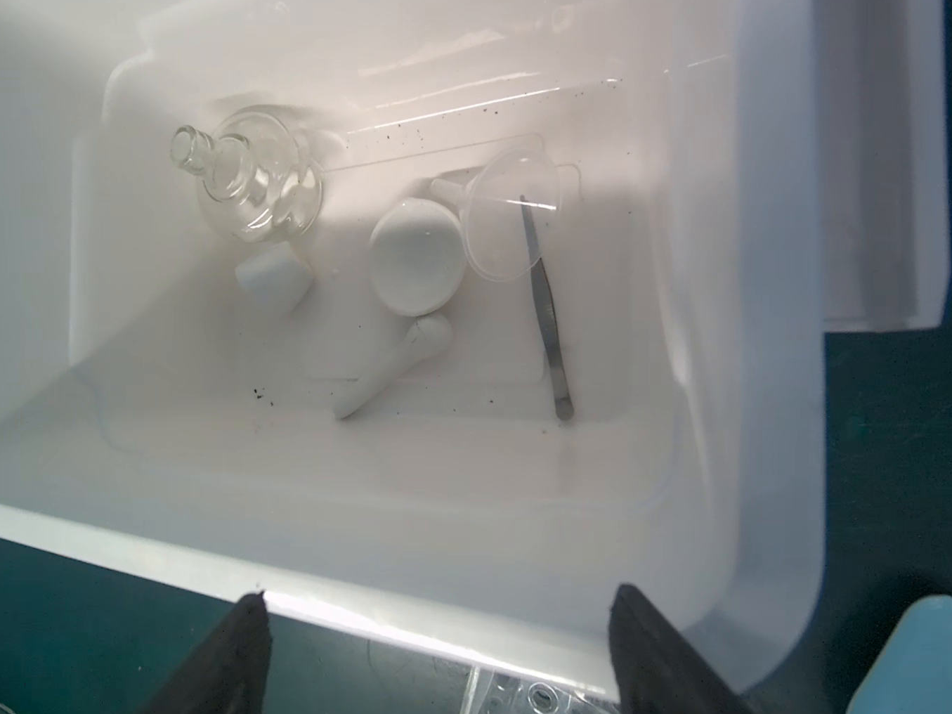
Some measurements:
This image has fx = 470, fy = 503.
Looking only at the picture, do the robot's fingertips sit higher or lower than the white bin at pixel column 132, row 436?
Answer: lower
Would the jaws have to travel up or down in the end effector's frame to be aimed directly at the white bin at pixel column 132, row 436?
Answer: down
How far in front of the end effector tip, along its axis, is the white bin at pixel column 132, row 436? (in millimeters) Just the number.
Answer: 158
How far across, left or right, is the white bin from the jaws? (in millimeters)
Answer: left by 166
